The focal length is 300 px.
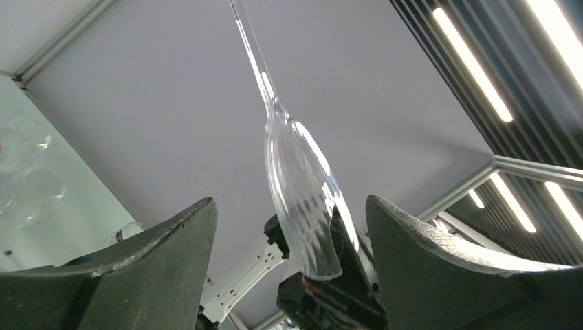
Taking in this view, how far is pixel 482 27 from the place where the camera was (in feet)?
7.094

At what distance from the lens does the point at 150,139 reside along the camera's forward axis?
870 mm

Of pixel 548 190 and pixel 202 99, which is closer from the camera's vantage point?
pixel 202 99

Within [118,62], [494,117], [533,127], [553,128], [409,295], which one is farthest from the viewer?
[494,117]

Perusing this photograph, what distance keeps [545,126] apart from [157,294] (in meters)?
3.031

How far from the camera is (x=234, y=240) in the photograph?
2.999ft

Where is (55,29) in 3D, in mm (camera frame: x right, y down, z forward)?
(-637, -365, 782)

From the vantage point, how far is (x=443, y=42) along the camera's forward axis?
2.701 meters

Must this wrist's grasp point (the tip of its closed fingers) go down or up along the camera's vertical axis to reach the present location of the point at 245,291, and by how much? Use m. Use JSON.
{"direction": "down", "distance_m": 0.230}

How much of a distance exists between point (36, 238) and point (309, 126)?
66.2cm

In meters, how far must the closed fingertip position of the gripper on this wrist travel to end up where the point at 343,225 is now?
0.097

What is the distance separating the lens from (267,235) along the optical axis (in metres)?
0.647

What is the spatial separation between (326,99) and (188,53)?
41.1 cm

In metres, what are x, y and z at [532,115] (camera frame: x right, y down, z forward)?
(1.919, -0.406, 2.349)

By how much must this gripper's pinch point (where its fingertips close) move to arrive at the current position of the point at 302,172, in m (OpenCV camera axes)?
(0.008, -0.013, 0.041)

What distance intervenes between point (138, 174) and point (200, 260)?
2.874ft

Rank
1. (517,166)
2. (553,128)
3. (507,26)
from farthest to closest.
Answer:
1. (553,128)
2. (507,26)
3. (517,166)

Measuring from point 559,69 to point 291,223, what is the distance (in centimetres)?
245.2

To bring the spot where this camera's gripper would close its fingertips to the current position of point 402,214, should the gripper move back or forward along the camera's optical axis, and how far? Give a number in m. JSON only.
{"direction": "back", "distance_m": 0.037}

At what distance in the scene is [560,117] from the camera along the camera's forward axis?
2.127 meters

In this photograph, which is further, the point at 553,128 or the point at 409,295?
the point at 553,128

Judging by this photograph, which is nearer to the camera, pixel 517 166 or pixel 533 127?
pixel 517 166

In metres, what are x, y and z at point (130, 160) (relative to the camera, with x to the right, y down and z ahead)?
(-0.488, -0.016, 0.881)

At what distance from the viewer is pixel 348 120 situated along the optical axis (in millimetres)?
846

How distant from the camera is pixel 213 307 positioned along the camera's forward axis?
548mm

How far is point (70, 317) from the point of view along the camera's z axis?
0.186 feet

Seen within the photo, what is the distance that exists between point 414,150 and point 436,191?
140mm
